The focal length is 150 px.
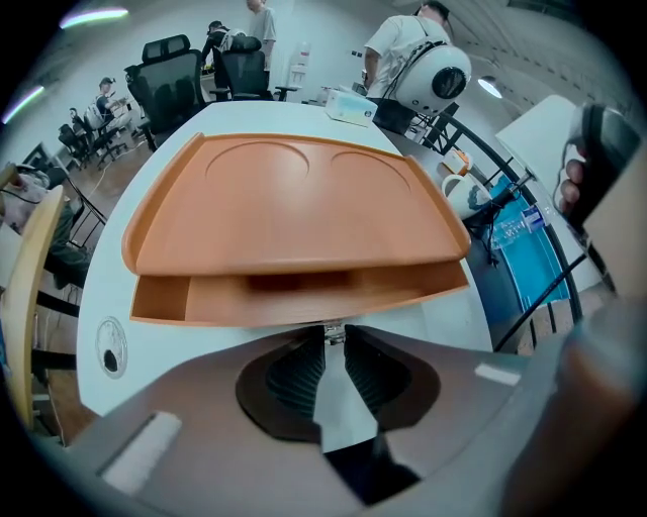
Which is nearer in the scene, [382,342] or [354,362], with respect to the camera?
[382,342]

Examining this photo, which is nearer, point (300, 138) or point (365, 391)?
point (365, 391)

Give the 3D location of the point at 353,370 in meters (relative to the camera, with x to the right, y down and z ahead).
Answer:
(0.020, 0.082, 0.095)

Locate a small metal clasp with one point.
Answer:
[332,326]

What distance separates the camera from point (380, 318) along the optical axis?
0.156 m

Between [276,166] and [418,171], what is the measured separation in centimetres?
16.0

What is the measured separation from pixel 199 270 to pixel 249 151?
0.109 m

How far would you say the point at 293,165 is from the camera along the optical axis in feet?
0.408

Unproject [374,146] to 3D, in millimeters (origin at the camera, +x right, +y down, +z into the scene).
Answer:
(124, -283, 328)

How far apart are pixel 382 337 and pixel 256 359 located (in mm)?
66

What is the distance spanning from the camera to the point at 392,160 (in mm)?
157

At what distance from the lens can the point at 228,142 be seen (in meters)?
0.112

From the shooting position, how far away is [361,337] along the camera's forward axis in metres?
0.084

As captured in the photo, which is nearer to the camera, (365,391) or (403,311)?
(365,391)

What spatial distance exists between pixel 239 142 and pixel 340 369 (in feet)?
0.760

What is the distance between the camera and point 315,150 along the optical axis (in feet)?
0.439

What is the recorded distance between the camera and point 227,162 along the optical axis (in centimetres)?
10.3

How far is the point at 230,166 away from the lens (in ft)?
0.334
